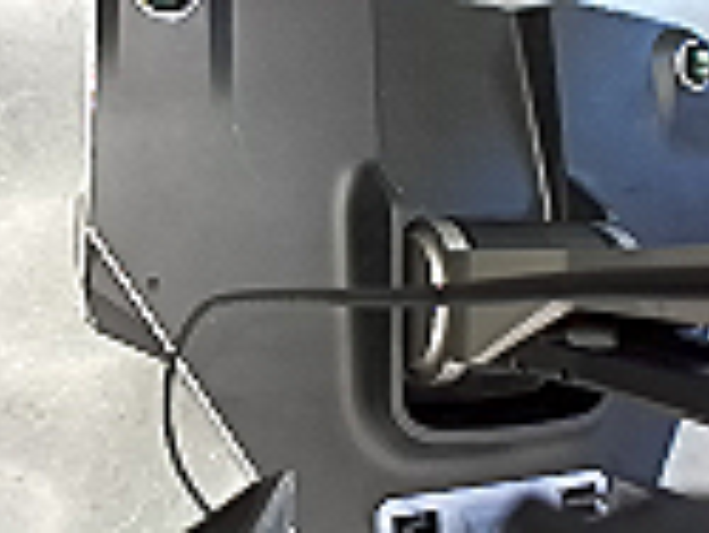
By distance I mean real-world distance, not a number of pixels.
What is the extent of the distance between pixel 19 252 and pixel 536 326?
62.7 centimetres

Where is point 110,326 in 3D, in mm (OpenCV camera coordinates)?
(-208, 51, 443)

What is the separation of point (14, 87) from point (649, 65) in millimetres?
745

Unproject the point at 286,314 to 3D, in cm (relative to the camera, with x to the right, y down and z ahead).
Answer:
(-5.2, 3.7, 39.3)

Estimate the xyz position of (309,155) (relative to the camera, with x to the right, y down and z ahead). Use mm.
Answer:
(-37, -90, 419)

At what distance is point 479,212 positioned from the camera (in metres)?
0.495

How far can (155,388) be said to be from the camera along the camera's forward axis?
2.258ft

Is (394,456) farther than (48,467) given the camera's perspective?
No

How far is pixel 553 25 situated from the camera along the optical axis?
1.698 feet

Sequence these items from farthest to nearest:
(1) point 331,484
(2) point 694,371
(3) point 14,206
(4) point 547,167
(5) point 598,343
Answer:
1. (3) point 14,206
2. (4) point 547,167
3. (1) point 331,484
4. (5) point 598,343
5. (2) point 694,371

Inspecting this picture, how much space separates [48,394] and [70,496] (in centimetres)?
13.5

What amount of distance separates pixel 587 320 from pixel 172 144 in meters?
0.319

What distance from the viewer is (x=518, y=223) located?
39.4 centimetres

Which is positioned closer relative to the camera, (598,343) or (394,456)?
(598,343)

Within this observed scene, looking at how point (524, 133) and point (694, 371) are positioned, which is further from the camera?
point (524, 133)

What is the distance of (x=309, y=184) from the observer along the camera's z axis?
41.5cm

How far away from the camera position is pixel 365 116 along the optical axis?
43.5 cm

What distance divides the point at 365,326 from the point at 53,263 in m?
0.474

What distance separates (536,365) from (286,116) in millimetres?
268

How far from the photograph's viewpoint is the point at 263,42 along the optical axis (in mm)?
420

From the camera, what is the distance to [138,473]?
0.687 m

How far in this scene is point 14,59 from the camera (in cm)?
64.4

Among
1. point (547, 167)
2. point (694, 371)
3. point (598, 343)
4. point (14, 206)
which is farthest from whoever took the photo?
point (14, 206)
